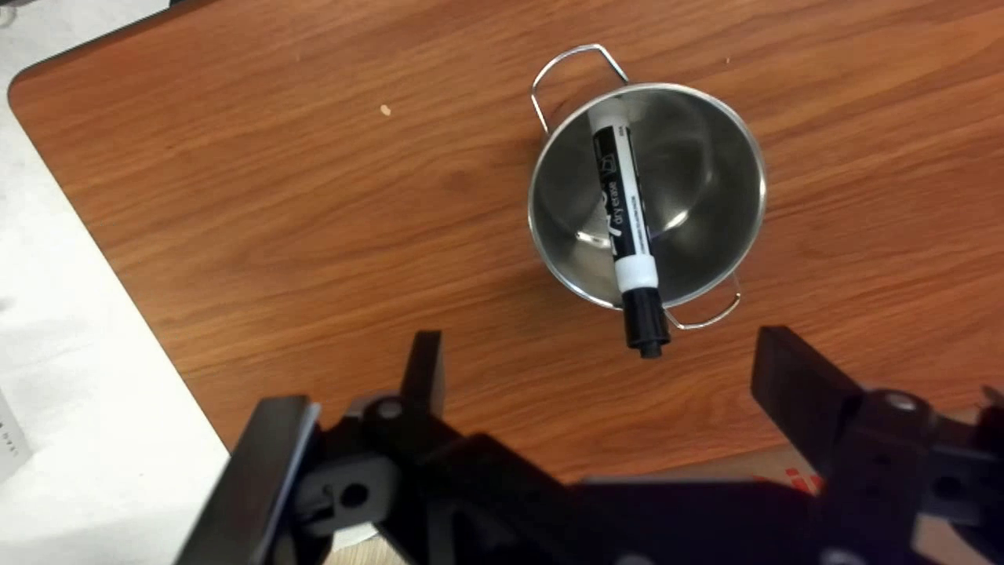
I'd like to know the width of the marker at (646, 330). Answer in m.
approximately 0.017 metres
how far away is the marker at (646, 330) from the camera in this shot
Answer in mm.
approximately 244 millimetres
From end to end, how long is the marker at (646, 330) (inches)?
approximately 4.8 inches
